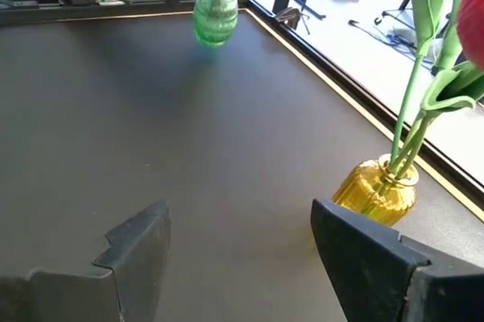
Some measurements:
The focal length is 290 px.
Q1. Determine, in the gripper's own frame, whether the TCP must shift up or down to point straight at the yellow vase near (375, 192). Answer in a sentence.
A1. To aim directly at the yellow vase near (375, 192), the end effector must shift, in its own frame, down.

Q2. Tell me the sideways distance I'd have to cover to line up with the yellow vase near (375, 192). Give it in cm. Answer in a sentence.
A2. The TCP must translate sideways to align with the yellow vase near (375, 192), by 12.7 cm right.

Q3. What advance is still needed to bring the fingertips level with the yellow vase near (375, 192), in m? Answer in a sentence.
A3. Only counting the approach direction, the yellow vase near (375, 192) is forward of the fingertip plane by 0.141 m.

